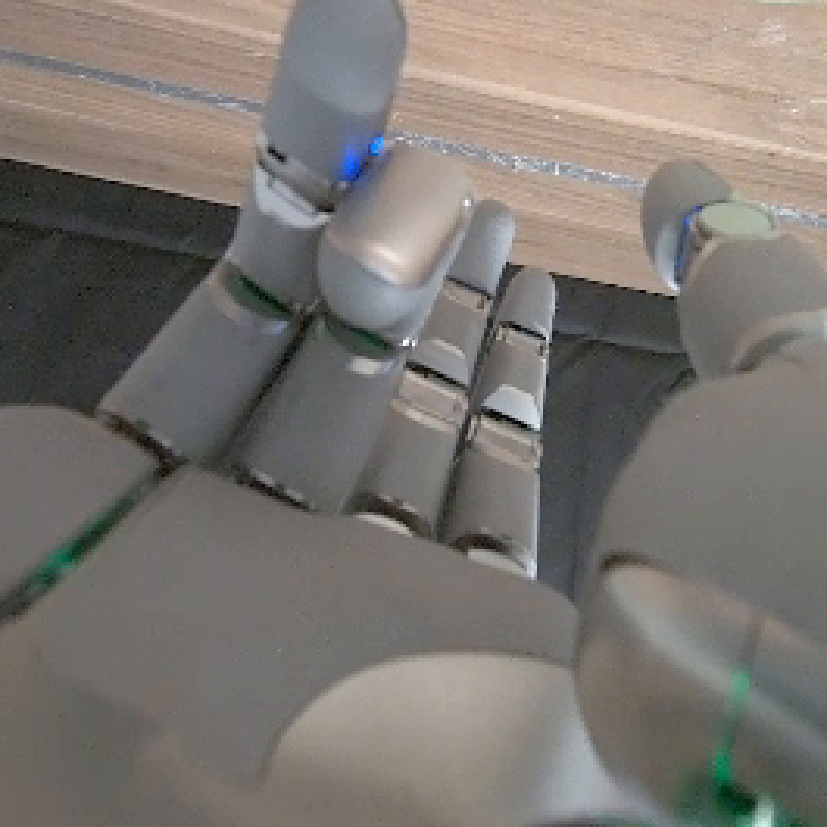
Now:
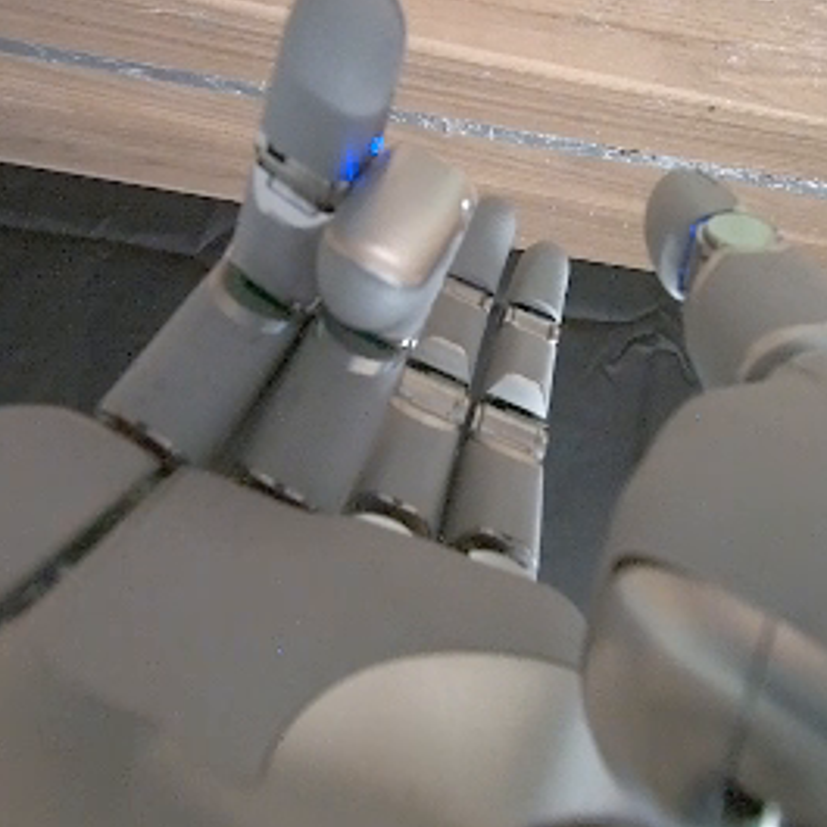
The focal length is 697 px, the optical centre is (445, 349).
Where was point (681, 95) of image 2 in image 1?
[742, 141]
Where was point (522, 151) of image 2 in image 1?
[585, 186]
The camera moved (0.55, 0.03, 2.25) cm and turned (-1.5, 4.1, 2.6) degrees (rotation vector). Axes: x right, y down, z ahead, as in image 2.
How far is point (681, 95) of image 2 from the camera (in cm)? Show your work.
Match in image 1: (742, 141)
Lens distortion: small, but non-square pixels can throw off triangulation
Estimated depth: about 30.5 cm
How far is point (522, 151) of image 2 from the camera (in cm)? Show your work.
Match in image 1: (585, 186)
Lens distortion: small, but non-square pixels can throw off triangulation
Estimated depth: about 39.7 cm
